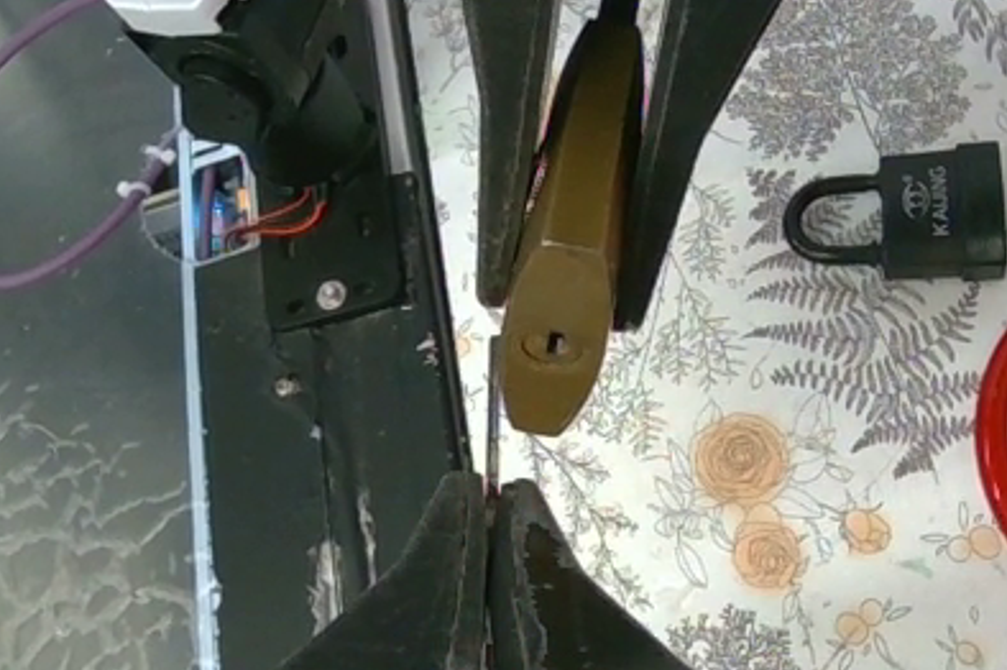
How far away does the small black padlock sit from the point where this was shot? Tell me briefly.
Looks like 17.5 inches.
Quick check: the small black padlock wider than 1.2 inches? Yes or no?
yes
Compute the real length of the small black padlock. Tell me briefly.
I'd put the small black padlock at 3.4 inches.
